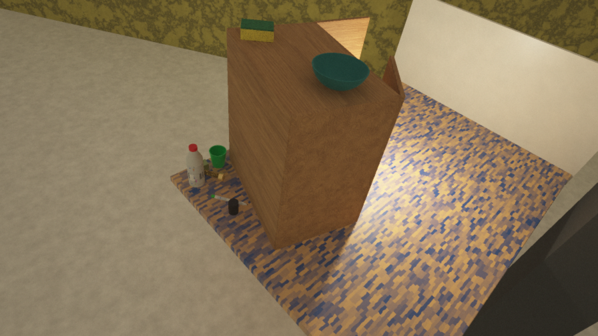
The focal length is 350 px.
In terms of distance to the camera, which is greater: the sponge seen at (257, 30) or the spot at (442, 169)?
spot at (442, 169)
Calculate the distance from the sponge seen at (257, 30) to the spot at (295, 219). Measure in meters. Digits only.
0.58
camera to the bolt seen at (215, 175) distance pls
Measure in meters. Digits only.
1.36
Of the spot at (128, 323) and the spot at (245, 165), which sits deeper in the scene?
spot at (128, 323)
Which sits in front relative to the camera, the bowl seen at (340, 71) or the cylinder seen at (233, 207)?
bowl
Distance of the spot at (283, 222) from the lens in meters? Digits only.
1.08
